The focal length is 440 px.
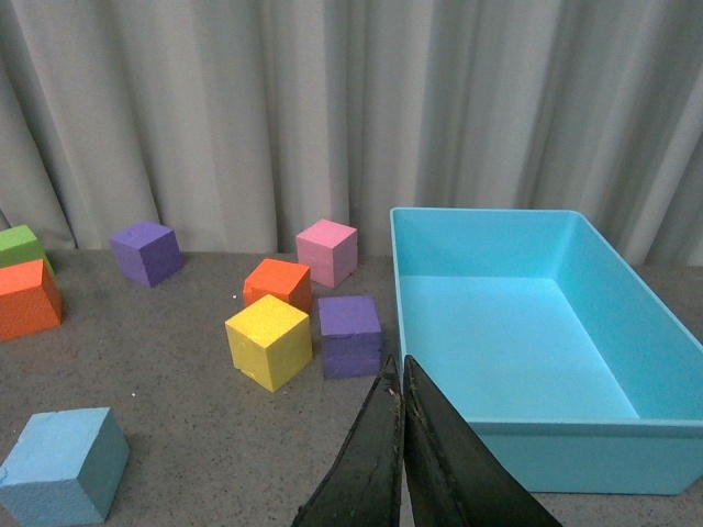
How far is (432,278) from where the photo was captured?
23.62 inches

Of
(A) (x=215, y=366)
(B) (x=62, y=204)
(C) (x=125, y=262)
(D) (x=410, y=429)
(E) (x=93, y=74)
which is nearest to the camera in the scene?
(D) (x=410, y=429)

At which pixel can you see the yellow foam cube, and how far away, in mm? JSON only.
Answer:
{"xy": [269, 342], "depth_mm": 400}

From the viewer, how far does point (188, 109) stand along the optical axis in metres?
0.554

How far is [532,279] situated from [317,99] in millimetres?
371

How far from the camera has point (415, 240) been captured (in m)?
0.581

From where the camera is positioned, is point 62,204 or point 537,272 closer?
point 537,272

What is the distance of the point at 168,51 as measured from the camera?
521 millimetres

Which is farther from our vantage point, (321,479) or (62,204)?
(62,204)

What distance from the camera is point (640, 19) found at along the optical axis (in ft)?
1.631

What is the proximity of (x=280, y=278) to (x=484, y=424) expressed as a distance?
28.5 centimetres

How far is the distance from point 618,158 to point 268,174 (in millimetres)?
487

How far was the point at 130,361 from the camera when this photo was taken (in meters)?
0.468

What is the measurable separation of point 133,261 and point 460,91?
1.618 ft

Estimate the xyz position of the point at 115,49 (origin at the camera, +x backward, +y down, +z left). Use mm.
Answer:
(-523, -265, 285)

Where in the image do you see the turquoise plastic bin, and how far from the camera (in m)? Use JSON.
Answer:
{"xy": [571, 450], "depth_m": 0.299}

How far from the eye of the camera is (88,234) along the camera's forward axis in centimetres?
65.6

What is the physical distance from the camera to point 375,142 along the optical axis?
61.4cm

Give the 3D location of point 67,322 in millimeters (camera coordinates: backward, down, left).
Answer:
(-523, 64, 343)
